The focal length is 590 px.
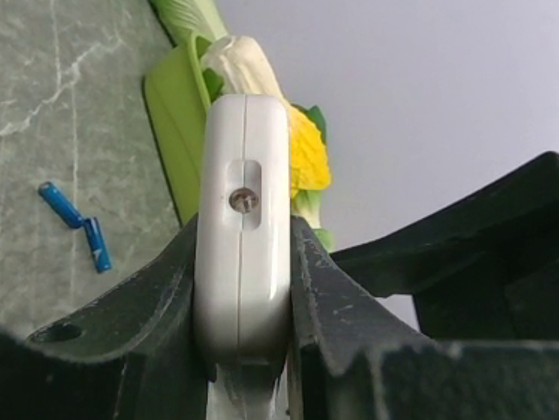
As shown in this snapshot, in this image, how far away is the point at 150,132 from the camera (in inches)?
25.43

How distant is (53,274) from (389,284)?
0.249 metres

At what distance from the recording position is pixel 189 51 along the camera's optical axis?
62.7 cm

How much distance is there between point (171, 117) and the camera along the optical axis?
641mm

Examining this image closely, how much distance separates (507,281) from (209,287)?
18.1 cm

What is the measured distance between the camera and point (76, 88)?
517mm

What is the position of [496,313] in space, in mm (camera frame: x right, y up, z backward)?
(88, -42, -242)

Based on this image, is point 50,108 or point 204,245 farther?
point 50,108

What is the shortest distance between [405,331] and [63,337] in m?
0.044

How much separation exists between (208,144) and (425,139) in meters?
0.771

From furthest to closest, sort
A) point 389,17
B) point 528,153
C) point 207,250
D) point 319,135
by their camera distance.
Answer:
point 389,17
point 528,153
point 319,135
point 207,250

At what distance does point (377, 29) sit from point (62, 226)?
615 mm

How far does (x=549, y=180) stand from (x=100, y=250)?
0.339 metres

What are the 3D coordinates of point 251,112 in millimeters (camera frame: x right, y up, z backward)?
(-5, 19, -114)

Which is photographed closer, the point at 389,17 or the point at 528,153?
the point at 528,153

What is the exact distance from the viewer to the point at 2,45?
426 millimetres

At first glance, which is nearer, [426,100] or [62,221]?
[62,221]

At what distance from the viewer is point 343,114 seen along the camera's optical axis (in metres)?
0.878

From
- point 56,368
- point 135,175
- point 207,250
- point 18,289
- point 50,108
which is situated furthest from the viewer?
point 135,175

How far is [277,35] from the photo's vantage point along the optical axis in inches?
36.06

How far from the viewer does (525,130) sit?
2.665 ft

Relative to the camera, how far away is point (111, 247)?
19.26 inches

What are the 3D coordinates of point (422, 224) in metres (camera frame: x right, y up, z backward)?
(0.058, -0.006, -0.239)
